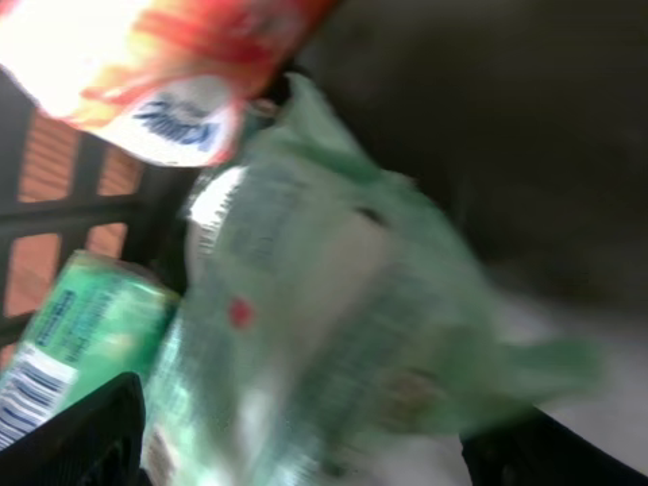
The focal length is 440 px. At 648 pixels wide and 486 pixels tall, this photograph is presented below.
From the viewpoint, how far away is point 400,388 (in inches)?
2.92

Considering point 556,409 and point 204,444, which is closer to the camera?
point 204,444

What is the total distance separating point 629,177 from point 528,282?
1.38 inches

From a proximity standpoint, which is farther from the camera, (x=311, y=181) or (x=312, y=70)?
(x=312, y=70)

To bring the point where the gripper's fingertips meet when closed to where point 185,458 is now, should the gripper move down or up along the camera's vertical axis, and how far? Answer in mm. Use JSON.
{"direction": "down", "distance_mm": 17}

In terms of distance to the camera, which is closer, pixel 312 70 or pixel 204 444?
pixel 204 444

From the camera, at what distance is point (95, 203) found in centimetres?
12.6

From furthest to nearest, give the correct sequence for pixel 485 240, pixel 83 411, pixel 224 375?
pixel 485 240
pixel 224 375
pixel 83 411

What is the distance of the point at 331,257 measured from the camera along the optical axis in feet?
0.265

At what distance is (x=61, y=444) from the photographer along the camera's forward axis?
62 millimetres

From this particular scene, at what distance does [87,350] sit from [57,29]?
0.073m

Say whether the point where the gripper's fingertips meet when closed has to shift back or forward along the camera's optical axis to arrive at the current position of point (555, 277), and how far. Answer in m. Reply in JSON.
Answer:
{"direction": "forward", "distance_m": 0.026}

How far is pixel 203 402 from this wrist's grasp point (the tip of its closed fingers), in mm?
21

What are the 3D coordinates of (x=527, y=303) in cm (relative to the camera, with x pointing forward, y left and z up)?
(12.5, -5.6, -1.7)

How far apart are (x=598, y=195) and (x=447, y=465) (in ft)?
0.307

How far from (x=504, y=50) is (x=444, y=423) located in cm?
9.2

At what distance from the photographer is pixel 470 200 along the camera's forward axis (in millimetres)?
124

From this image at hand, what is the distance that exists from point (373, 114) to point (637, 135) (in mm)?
65

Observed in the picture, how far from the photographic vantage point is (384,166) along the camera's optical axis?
5.07 inches

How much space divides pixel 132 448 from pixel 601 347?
119 millimetres

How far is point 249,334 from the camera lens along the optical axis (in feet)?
0.292

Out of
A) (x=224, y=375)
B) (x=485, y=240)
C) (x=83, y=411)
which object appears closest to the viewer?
(x=83, y=411)

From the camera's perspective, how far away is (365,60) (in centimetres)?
12.6

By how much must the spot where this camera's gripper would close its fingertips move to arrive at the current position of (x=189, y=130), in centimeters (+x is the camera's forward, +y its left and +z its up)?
(1.0, 2.6, 6.1)

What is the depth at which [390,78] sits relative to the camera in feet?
0.410

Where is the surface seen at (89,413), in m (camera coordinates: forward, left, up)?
(0.071, 0.040, -0.029)

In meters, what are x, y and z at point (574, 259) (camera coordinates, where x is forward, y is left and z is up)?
(0.118, -0.065, -0.004)
